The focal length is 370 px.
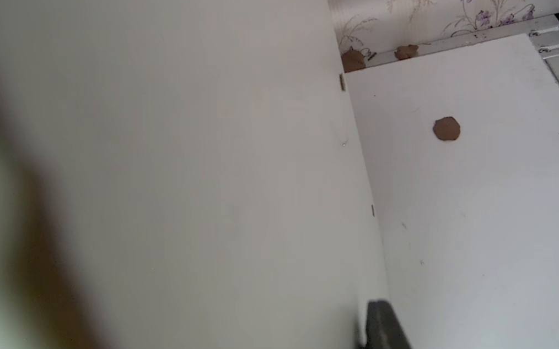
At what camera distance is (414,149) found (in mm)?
397

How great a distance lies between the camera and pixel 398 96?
434 mm

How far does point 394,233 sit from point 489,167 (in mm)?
118

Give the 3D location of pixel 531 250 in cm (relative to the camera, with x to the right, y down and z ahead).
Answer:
(22.5, 6.3, 31.9)

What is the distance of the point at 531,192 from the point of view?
1.113 ft

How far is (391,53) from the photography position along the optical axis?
50.1cm

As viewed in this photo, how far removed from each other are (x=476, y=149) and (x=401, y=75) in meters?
0.131

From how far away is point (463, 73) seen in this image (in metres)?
0.421

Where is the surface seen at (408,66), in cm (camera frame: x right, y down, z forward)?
(16.9, -13.1, 45.1)

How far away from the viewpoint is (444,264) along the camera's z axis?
338 mm

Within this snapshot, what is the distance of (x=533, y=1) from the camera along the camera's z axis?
1.428 feet

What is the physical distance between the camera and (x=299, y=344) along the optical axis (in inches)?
2.97

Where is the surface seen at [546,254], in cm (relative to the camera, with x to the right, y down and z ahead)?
(23.6, 6.5, 31.4)

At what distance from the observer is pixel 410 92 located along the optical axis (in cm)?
43.3

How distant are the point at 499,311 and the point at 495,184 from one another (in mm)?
110

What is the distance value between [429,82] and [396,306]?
0.246m
